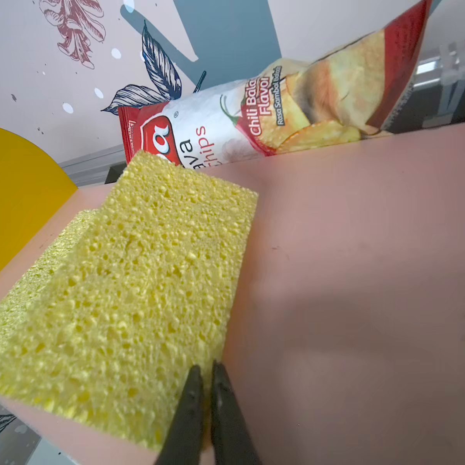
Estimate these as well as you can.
<question>Taking the yellow sponge near (130, 315) as the reference point, is the chips bag near (331, 102) to the right or to the left in the picture?</question>
<answer>right</answer>
<question>The yellow sponge near (130, 315) is the goal: which vertical direction on screen gets the chips bag near (331, 102) there?</question>
<answer>down</answer>
<question>Can you tell me if the yellow sponge near (130, 315) is narrow enough for a gripper that opens to 3 centimeters? Reply YES or NO.</question>
<answer>NO</answer>
<question>What depth direction, closer to the camera or farther from it, takes the chips bag near (331, 102) to the yellow sponge near (130, 315)?</question>
<answer>closer</answer>
